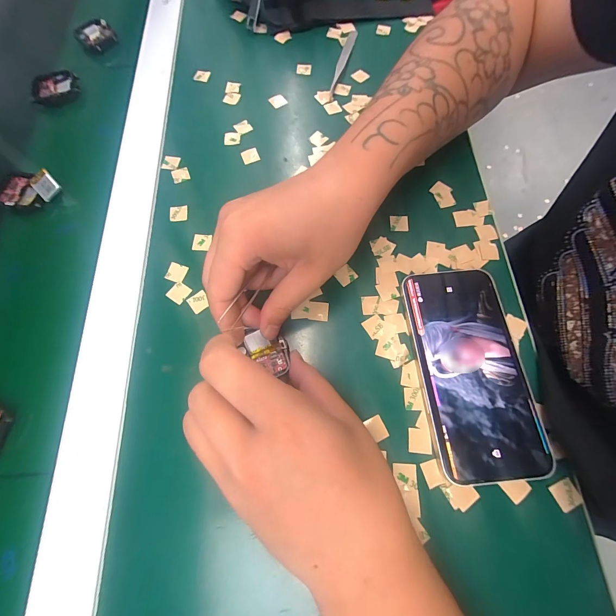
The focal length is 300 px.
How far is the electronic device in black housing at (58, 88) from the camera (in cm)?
32.9
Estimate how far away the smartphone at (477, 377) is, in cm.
21.6
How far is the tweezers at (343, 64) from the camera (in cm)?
33.1
